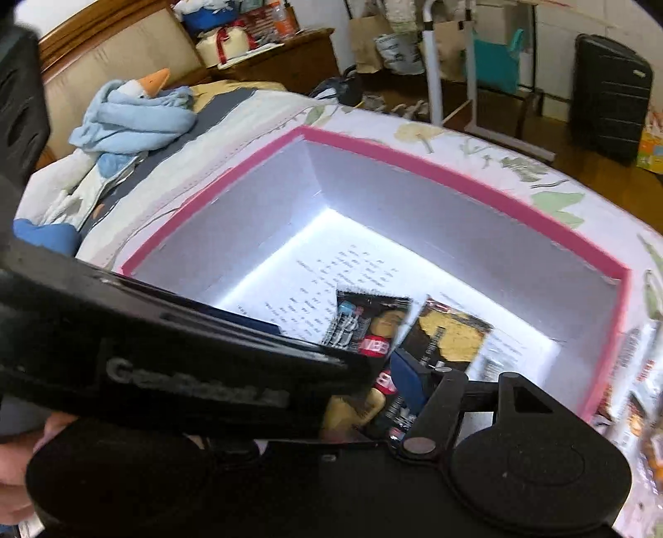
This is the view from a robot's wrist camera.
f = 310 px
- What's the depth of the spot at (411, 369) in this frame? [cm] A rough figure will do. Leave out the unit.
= 11
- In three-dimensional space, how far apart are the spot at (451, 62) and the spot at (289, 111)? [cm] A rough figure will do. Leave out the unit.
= 91
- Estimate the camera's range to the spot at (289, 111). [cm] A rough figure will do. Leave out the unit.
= 58
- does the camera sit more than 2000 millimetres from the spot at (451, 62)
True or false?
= False
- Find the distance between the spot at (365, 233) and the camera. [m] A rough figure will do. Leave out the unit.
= 0.31
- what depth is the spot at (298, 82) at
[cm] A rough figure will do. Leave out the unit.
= 93
